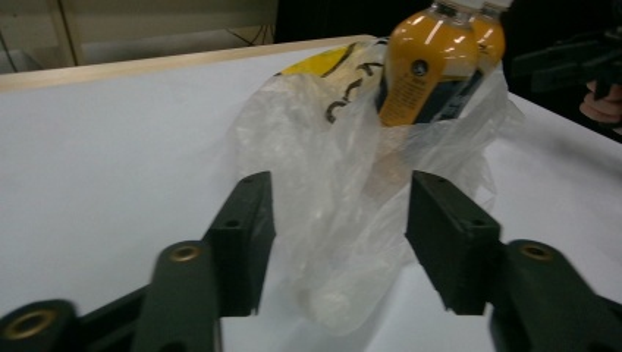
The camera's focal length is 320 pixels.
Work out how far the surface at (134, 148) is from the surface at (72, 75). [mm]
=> 167
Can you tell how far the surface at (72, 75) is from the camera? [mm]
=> 336
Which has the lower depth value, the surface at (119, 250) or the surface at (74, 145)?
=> surface at (119, 250)
